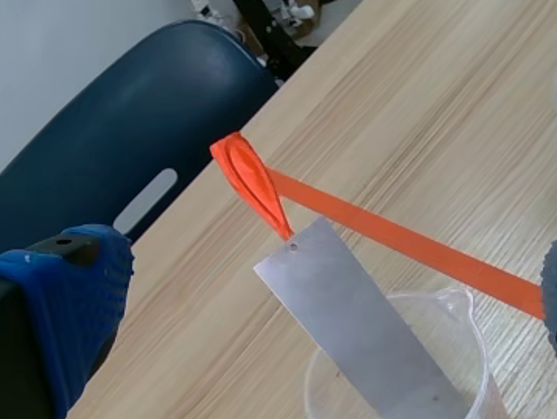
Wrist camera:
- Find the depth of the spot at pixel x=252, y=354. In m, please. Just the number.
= 0.46
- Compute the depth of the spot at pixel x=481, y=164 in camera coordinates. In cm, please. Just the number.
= 47
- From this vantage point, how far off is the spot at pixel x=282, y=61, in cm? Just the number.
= 220
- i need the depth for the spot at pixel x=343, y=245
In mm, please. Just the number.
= 308
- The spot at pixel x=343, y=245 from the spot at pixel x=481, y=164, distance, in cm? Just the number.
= 21
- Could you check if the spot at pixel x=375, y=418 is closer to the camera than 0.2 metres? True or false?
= False.
